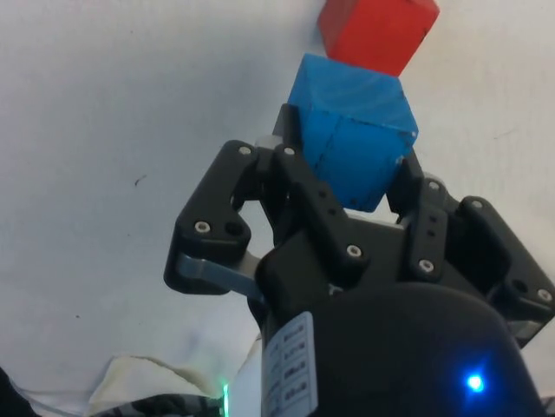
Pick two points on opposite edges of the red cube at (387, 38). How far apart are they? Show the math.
Real span: about 6.0 cm
Edges: (322, 38), (423, 38)
Apparent span = 423 - 322 = 101 px
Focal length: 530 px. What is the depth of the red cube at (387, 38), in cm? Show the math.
Depth = focal length * real span / apparent span = 530 * 6.0 / 101 = 31.5 cm
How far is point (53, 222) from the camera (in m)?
0.465
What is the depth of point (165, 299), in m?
0.552
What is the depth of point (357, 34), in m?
0.303
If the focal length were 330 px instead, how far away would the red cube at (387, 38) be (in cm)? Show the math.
Depth = focal length * real span / apparent span = 330 * 6.0 / 101 = 19.6 cm
